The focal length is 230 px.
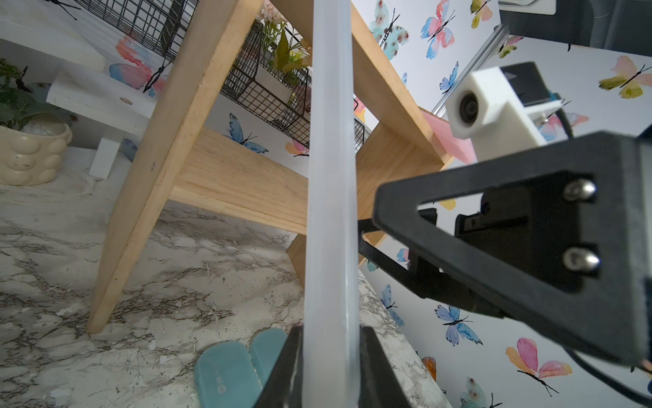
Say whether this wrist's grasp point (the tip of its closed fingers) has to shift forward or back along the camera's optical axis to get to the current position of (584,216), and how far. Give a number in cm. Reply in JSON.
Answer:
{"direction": "back", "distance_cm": 2.4}

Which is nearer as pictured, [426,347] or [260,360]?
[260,360]

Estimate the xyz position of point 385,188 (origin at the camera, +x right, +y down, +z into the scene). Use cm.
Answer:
(2.0, -0.6, 8.1)

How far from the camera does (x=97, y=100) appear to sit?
1.083ft

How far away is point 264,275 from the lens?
52.3 cm

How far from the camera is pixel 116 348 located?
27.2 centimetres

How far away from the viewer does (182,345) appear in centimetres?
31.7

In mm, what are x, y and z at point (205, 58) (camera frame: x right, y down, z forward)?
(-102, -115, 188)

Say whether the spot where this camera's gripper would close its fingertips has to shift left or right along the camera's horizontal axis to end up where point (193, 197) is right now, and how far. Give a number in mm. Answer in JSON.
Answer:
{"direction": "left", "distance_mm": 134}

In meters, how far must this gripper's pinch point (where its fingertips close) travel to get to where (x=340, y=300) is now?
0.025

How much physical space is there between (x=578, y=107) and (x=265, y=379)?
97.3cm

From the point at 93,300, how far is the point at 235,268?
0.222 meters

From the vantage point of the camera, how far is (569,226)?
0.248 ft

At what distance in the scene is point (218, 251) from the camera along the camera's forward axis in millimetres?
488

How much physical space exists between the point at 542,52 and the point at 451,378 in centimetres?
98.6

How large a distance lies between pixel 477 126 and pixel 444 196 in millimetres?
87

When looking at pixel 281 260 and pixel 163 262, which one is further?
pixel 281 260

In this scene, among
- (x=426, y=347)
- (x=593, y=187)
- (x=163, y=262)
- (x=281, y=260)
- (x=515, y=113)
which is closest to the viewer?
(x=593, y=187)

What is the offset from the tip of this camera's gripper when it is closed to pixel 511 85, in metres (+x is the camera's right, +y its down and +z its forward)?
(0.099, -0.113, 0.029)

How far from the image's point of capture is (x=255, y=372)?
34.2cm

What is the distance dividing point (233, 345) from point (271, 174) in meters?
0.263

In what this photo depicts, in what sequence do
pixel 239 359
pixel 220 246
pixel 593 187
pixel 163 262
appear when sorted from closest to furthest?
1. pixel 593 187
2. pixel 239 359
3. pixel 163 262
4. pixel 220 246

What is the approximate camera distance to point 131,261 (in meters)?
0.237

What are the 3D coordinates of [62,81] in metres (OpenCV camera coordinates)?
(-0.362, -0.162, 0.311)

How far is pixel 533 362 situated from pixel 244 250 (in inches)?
30.72

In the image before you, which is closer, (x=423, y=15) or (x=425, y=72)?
(x=423, y=15)

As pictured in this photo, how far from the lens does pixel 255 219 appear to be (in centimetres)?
28.0
